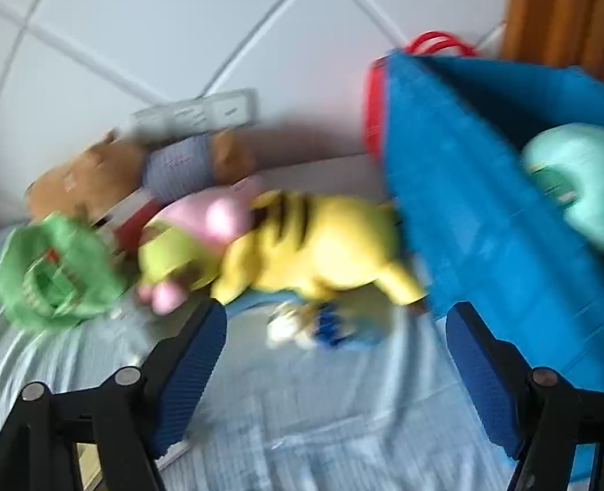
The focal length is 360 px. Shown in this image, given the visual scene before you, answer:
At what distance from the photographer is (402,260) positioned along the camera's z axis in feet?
1.59

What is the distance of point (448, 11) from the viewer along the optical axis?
2.050 feet

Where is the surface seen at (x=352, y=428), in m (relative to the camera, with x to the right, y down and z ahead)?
(0.058, 0.229, 0.400)

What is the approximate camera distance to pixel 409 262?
1.598 feet

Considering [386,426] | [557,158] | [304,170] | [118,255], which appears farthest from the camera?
[304,170]

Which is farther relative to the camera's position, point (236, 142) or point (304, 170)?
point (304, 170)

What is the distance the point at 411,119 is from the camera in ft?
1.39

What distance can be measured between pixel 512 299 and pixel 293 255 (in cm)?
29.6

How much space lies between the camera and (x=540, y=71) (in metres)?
0.49

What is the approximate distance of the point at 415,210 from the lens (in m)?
0.45

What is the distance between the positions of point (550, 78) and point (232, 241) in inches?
25.34

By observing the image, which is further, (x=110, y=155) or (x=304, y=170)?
(x=304, y=170)

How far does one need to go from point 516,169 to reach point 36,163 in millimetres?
888

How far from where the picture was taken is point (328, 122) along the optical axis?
77.0 cm

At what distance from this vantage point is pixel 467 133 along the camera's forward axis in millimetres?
300

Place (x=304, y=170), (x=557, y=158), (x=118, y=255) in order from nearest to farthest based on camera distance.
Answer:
(x=557, y=158) → (x=118, y=255) → (x=304, y=170)

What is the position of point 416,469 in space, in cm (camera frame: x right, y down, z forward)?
(12.9, 27.4, 35.3)

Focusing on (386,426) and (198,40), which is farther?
(198,40)

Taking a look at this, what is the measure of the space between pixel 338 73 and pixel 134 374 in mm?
741

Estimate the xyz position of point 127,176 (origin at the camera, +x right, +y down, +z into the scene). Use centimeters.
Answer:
(-32.2, -11.9, 58.9)

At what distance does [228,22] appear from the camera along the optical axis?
0.57m

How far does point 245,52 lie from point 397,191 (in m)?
0.40

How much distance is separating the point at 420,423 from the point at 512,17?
2.698 feet
